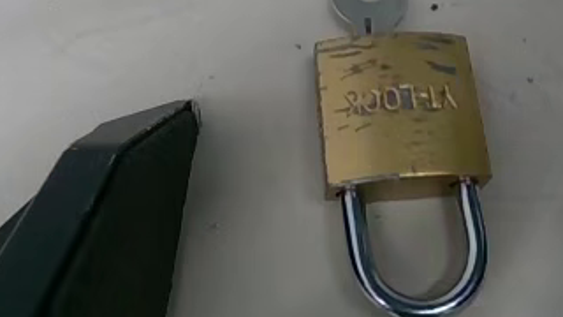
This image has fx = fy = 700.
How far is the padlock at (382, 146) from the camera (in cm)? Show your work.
Real size ≈ 2.4 cm
Endpoints: (324, 152), (483, 136)
Apparent size = √((483 − 324)² + (152 − 136)²) = 160 px
Depth = focal length × real size ÷ apparent size = 700 × 2.4 ÷ 160 = 10.5 cm
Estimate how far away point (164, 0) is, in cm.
11.5
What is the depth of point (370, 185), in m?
0.096
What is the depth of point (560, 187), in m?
0.106
